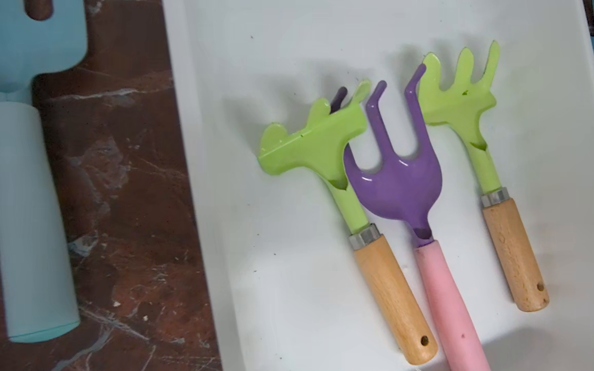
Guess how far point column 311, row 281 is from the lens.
21.2 centimetres, roughly.

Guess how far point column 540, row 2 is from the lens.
23.7 centimetres, roughly.

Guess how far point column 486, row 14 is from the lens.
27.4 centimetres, roughly.

